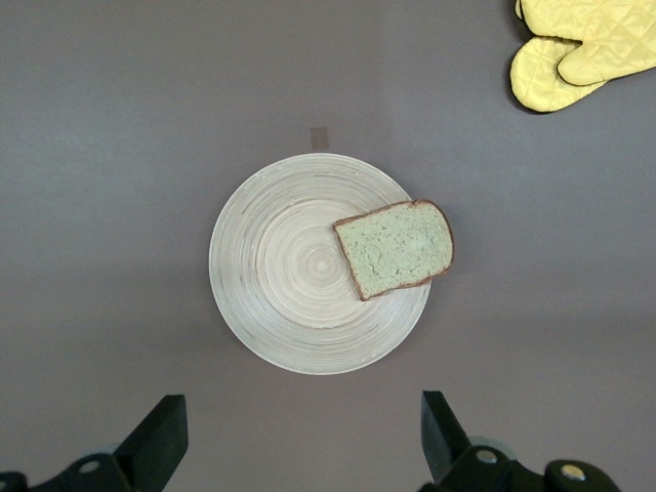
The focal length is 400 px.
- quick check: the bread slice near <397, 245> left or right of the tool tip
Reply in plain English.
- To reach the bread slice near <397, 245>, the hand has to go right.
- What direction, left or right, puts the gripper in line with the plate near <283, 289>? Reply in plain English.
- Relative to the end effector, the plate near <283, 289> falls on the left.
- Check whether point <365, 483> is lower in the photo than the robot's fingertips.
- Yes.
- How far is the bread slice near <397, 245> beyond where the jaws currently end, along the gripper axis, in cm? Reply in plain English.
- The forward distance from the fingertips along the tool axis to the bread slice near <397, 245> is 35.7 centimeters.
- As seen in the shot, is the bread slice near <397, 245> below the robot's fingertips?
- No.
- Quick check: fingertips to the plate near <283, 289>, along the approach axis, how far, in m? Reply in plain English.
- The plate near <283, 289> lies ahead of the gripper tips, along the gripper axis, by 0.400 meters.
